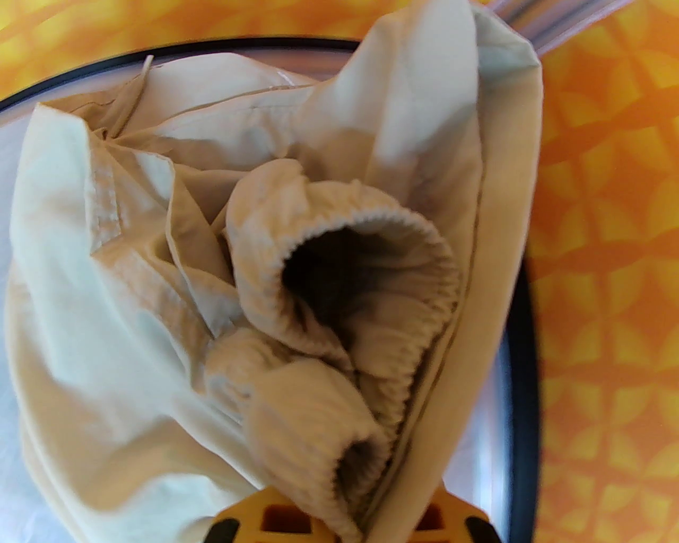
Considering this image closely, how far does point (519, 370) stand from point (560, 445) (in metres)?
0.08

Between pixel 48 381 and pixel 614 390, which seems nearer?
pixel 48 381

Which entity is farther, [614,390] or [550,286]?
[550,286]

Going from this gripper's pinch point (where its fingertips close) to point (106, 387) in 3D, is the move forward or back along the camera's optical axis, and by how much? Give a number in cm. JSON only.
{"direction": "forward", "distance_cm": 5.0}

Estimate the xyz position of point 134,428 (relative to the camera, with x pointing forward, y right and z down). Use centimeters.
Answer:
(14.1, -10.1, 6.8)

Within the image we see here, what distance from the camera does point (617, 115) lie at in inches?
5.59

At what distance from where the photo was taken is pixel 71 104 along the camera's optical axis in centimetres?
13.4

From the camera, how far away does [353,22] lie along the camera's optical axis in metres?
0.17

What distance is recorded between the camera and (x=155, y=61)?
0.505 feet

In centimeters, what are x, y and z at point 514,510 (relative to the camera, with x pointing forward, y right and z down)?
(21.7, 14.1, 17.9)

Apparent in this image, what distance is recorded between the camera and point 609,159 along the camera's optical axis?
153 millimetres

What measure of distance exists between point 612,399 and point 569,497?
0.326 feet

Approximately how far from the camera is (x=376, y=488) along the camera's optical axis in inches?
2.59

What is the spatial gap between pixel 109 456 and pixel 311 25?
0.26m

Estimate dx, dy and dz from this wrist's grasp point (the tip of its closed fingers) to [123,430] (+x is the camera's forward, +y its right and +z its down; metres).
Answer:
(0.050, -0.110, 0.021)

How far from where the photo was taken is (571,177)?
0.18 m

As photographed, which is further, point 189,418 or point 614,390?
point 614,390

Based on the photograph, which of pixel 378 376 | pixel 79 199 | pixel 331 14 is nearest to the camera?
pixel 378 376

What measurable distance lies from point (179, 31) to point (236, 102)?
75 mm

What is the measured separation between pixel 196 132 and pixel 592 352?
0.866 ft

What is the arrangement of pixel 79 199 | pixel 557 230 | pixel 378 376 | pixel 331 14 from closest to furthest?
pixel 378 376 < pixel 79 199 < pixel 331 14 < pixel 557 230

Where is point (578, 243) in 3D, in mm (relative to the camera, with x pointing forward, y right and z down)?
(188, 152, -29)

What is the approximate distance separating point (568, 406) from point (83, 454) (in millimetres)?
309

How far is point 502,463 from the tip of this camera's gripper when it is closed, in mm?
186

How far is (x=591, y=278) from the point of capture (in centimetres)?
18.2

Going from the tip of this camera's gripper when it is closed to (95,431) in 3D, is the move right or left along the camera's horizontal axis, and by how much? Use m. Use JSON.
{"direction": "left", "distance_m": 0.127}

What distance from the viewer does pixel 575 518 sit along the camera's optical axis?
0.19m
